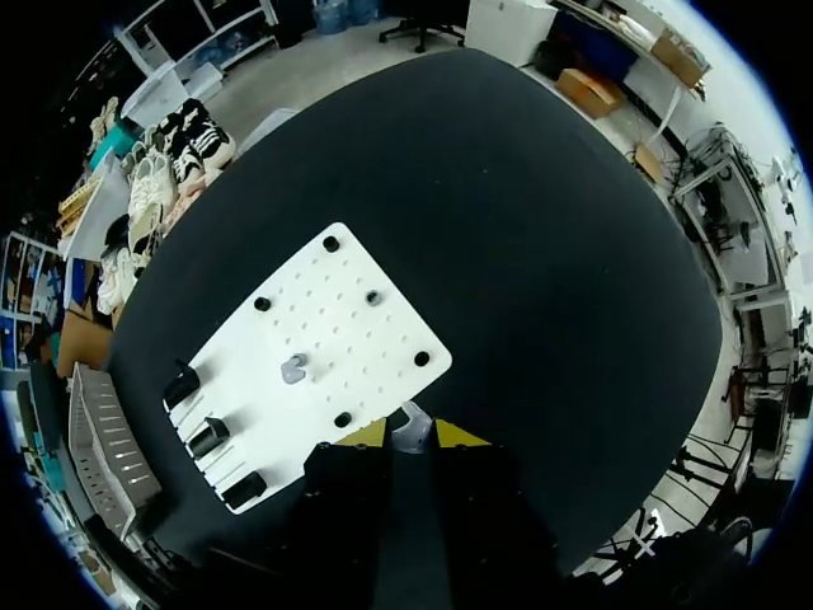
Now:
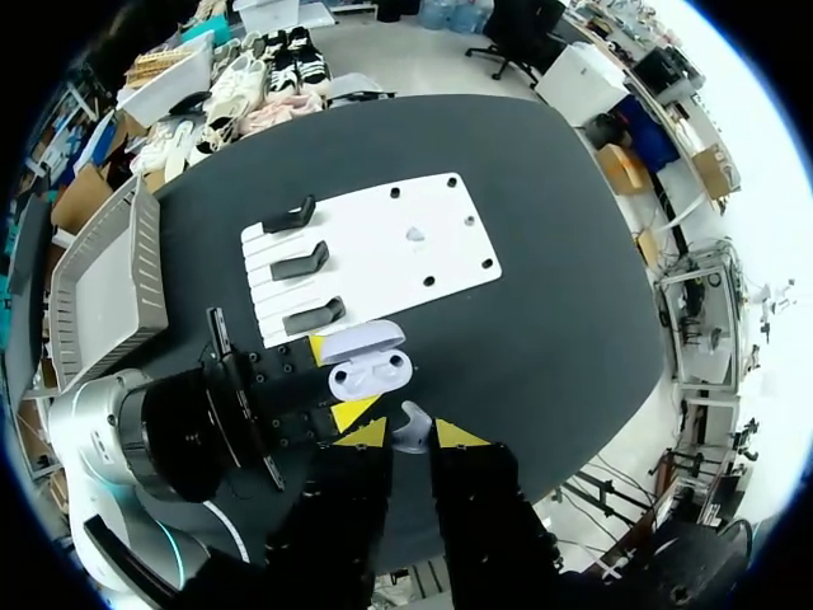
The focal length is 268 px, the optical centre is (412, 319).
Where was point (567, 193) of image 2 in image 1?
[530, 159]
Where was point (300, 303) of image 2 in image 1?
[233, 468]
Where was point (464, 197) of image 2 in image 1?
[357, 258]
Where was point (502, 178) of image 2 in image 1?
[415, 188]
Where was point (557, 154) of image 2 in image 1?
[494, 106]
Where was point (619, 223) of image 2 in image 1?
[619, 168]
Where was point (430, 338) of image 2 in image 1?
hidden
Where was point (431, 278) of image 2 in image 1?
[344, 416]
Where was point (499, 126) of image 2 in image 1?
[394, 108]
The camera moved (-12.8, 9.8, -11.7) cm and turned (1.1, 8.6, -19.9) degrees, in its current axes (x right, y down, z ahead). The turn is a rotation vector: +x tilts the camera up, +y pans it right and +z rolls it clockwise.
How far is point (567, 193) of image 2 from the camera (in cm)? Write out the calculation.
Match in image 1: (530, 159)
Lens distortion: too large to triangulate
Depth by eye ~ 37.9 cm
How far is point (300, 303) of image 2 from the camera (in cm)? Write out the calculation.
Match in image 1: (233, 468)
Lens distortion: too large to triangulate
Depth by eye ~ 28.0 cm
